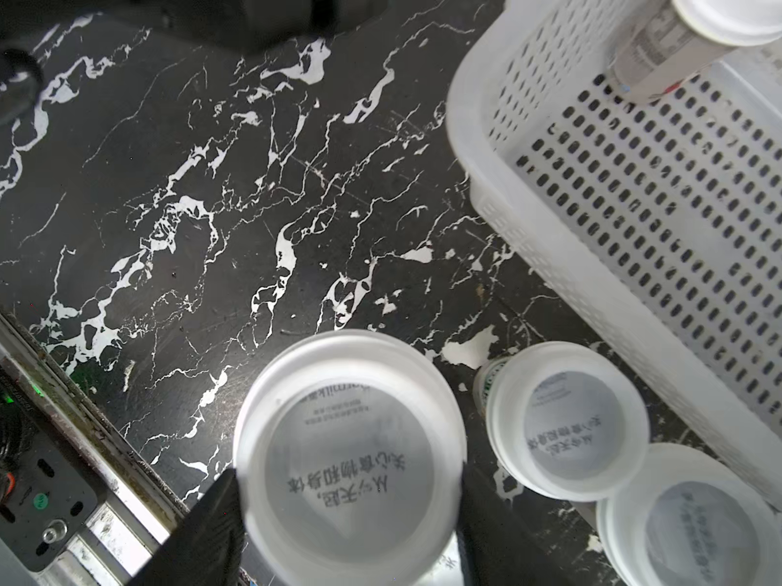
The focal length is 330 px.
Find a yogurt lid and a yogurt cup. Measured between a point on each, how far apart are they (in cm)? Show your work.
Yogurt lid: at (688, 530), depth ≈ 15.8 cm
Yogurt cup: at (561, 408), depth ≈ 16.6 cm
Offset across the image ≈ 7.7 cm
Depth offset = 16.6 − 15.8 = 0.8 cm
Distance = √(offset across the image² + depth offset²) = √(7.7² + 0.8²) = 7.7 cm
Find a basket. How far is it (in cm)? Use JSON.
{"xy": [665, 208], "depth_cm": 23.8}
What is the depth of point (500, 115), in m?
0.190
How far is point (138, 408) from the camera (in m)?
0.243
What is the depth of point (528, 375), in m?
0.166
